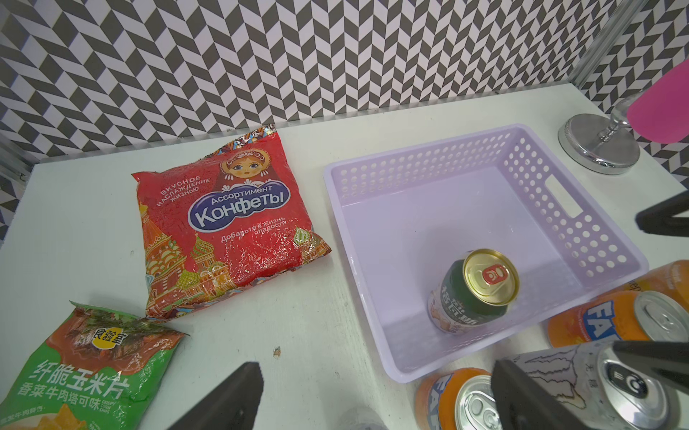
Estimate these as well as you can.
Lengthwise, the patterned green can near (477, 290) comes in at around 11.2 cm.
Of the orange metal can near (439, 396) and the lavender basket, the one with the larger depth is the lavender basket.
